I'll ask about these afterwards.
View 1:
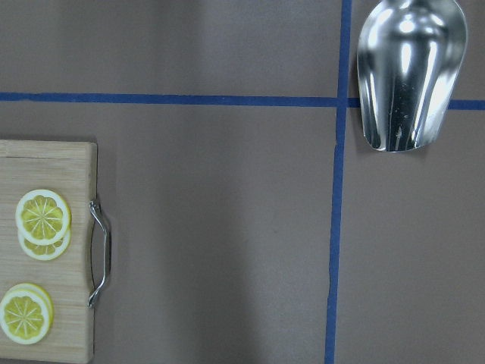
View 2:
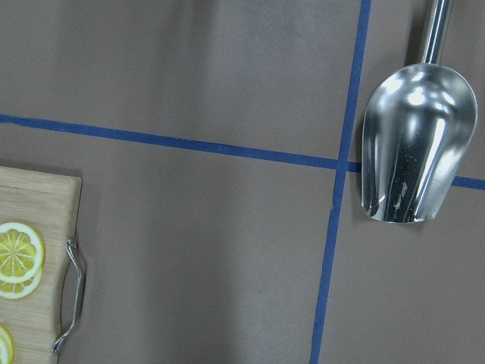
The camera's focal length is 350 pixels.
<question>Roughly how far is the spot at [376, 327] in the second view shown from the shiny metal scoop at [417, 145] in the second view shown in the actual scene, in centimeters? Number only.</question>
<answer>18.4</answer>
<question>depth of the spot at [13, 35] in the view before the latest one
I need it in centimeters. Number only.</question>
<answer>38.7</answer>
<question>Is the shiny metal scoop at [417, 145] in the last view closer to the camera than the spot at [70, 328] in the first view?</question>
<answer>yes</answer>
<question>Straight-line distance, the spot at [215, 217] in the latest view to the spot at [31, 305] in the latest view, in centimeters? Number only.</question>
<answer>20.2</answer>
